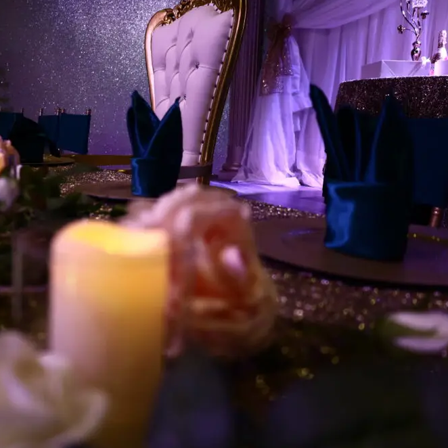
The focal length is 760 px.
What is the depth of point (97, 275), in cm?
69.3
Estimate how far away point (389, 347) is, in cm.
74.8
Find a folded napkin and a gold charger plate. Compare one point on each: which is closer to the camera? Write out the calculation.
Folded napkin: pixel (366, 180), depth ≈ 106.0 cm
Gold charger plate: pixel (122, 191), depth ≈ 154.0 cm
Comparison: 106.0 < 154.0
Closer to the camera: folded napkin
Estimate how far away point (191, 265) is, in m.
0.734
